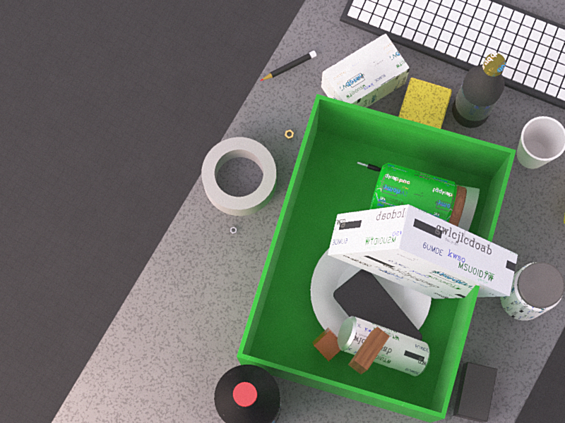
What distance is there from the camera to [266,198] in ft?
5.993

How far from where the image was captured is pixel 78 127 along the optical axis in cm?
261.5

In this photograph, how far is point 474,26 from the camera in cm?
190.8

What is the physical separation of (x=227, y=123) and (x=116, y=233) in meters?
0.344

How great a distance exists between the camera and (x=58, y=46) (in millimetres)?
2655

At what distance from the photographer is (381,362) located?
5.700 ft

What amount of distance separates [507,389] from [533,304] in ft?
0.597

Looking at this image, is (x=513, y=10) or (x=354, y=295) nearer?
(x=354, y=295)

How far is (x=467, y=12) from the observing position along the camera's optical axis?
6.277 ft

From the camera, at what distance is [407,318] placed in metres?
1.790

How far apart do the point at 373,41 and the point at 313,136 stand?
0.176 m

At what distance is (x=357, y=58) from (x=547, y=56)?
31.7 cm

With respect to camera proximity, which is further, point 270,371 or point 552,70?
point 552,70

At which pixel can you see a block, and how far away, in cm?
(369, 350), 167.8 cm

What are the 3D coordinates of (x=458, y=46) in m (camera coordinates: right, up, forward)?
(0.283, 0.267, 1.902)

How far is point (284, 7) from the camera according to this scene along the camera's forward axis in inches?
105.16

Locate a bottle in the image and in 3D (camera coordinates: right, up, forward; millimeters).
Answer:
(247, 395), at (-44, -234, 1497)

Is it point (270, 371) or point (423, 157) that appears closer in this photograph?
point (270, 371)

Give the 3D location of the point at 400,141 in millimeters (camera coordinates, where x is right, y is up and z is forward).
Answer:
(181, 108, 1813)
